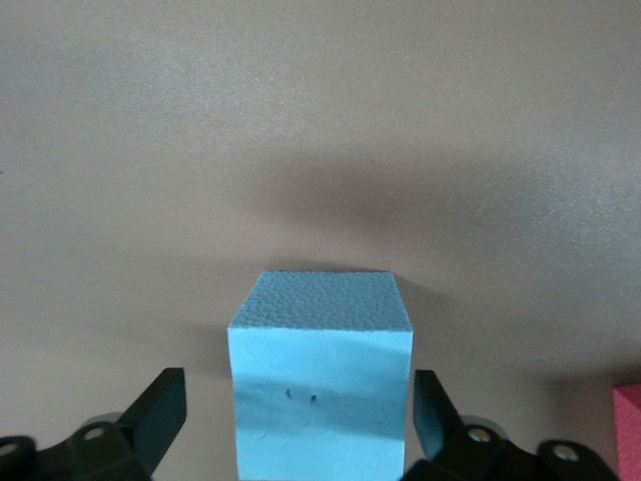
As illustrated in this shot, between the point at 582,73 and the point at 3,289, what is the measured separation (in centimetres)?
28.1

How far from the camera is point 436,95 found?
16.0 centimetres

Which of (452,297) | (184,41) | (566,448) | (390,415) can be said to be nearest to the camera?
(566,448)

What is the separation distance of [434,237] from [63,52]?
0.585ft

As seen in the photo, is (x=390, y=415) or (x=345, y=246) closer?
(x=390, y=415)

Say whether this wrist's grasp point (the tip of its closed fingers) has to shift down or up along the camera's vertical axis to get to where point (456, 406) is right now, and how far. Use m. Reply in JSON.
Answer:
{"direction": "down", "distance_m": 0.019}

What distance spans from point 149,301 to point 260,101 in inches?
4.27

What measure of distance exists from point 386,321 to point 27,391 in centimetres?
20.0

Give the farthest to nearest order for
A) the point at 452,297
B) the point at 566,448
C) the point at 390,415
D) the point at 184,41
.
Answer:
the point at 452,297 → the point at 184,41 → the point at 390,415 → the point at 566,448

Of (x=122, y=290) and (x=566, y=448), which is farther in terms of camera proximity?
(x=122, y=290)

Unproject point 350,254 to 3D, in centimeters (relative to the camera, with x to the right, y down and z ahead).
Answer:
(1.2, 0.4, 17.8)

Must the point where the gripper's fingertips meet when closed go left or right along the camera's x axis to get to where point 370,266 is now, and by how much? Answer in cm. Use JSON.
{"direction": "right", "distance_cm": 3.2}

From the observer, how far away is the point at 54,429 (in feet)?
0.69

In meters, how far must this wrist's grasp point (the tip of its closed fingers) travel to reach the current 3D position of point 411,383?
0.06

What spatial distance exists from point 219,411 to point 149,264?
0.09 m

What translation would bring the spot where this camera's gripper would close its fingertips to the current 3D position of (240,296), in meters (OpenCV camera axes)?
(-0.029, -0.038, 0.022)

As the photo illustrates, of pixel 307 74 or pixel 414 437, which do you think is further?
pixel 414 437

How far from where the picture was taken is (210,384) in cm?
19.8

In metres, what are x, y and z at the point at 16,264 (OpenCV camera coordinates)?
(-0.150, 0.009, 0.187)

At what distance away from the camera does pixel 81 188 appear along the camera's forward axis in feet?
0.58

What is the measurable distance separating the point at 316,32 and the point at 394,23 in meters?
0.03

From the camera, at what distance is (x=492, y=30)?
0.15m

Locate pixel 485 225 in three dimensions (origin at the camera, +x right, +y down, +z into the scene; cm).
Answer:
(7.2, -0.8, 17.2)

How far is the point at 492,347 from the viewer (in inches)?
7.30

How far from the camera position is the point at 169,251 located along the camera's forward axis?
18.2 centimetres

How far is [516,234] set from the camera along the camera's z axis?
172mm

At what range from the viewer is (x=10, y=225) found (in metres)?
0.18
